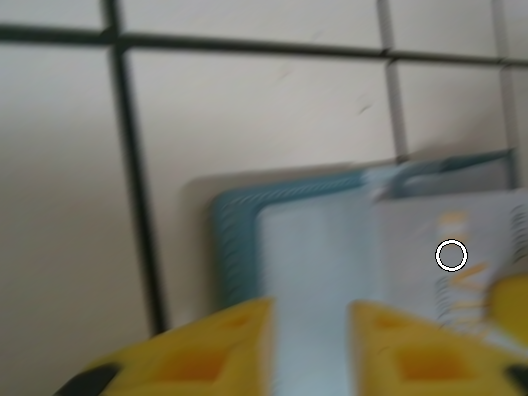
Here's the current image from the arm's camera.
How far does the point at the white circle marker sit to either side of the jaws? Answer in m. 0.048 metres right
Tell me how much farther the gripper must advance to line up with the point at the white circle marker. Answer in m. 0.045 metres
